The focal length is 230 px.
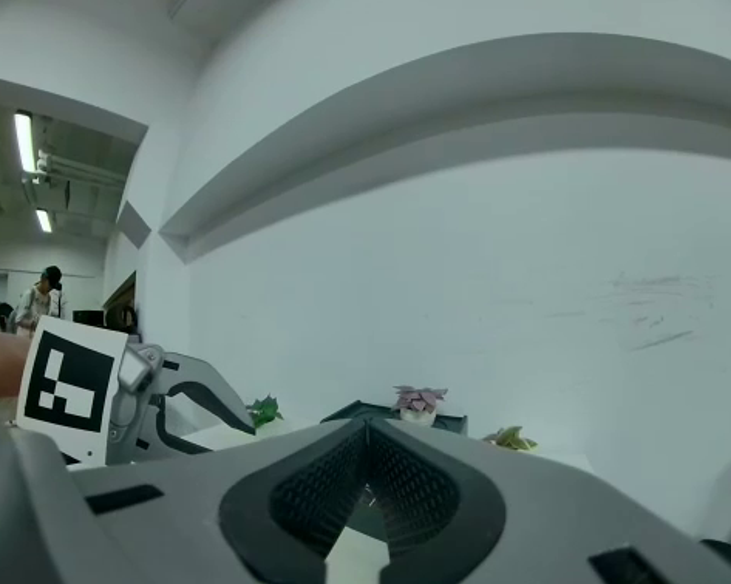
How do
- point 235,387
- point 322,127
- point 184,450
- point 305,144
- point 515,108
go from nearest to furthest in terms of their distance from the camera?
point 184,450 → point 515,108 → point 322,127 → point 305,144 → point 235,387

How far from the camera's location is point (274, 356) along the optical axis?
0.658 meters

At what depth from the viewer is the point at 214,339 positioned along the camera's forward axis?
2.804 feet

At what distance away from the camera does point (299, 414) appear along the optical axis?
59.5cm

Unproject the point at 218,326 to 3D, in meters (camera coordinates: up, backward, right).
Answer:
(-0.134, -0.838, -0.588)

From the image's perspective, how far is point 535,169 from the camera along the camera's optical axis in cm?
36.6

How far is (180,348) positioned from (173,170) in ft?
3.021

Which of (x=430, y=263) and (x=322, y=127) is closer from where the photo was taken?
(x=430, y=263)

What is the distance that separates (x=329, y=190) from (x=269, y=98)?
1.108 feet

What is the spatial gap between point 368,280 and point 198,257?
94.5 centimetres

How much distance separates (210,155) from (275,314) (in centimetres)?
62.5

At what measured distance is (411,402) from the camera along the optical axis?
1.177ft

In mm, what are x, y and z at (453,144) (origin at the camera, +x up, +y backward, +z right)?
(323, -447, 190)

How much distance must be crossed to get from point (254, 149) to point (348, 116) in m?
0.271

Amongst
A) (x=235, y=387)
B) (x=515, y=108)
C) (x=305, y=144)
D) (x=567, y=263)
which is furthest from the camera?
(x=235, y=387)

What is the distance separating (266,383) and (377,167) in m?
0.696

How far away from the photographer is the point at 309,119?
476mm

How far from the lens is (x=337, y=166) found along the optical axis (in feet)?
1.958

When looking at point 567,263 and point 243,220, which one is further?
point 243,220

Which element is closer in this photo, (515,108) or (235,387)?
(515,108)

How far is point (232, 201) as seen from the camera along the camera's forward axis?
82.2cm

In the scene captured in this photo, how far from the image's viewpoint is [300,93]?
463mm

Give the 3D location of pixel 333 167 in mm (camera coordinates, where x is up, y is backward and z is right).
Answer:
(345, -604, -89)
